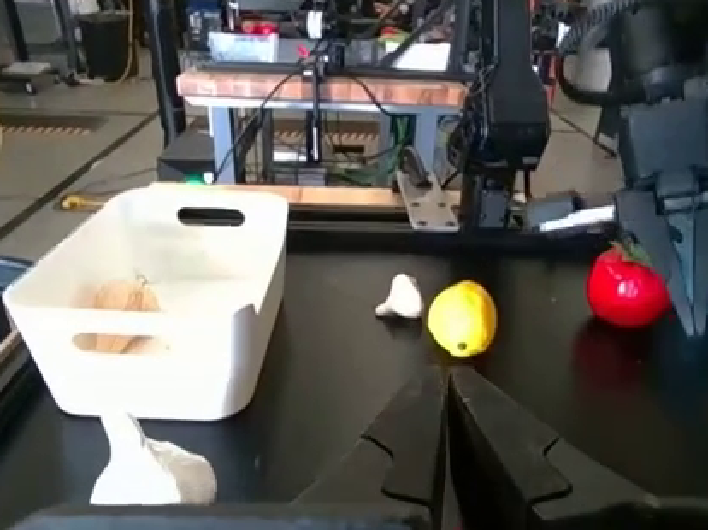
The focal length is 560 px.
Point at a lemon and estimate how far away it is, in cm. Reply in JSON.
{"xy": [460, 320], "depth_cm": 40.3}
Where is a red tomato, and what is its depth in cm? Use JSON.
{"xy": [625, 286], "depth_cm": 44.2}
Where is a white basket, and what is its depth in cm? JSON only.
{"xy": [211, 267], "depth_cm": 48.7}
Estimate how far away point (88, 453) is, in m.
0.320
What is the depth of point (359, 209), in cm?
62.7
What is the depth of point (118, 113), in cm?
438.6
